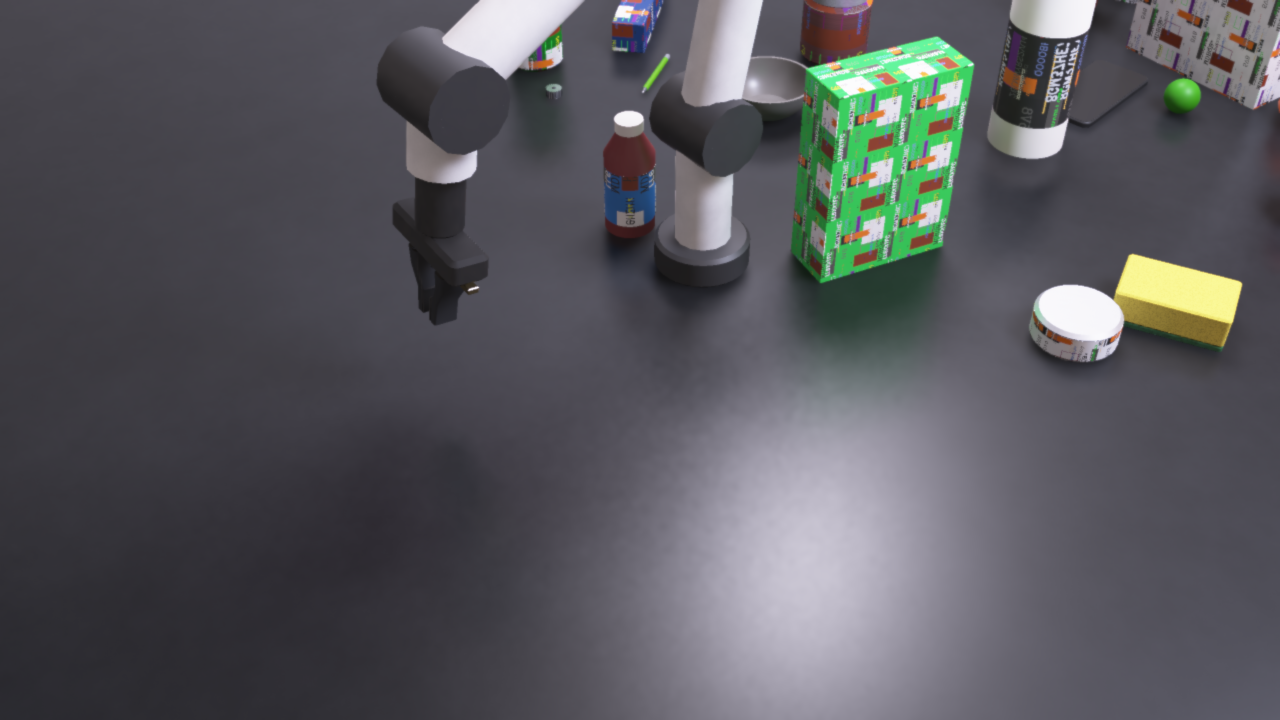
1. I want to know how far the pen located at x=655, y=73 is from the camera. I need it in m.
1.72 m
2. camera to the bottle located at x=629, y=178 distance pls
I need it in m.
1.41 m
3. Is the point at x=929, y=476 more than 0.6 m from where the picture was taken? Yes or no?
Yes
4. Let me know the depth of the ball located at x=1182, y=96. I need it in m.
1.63 m
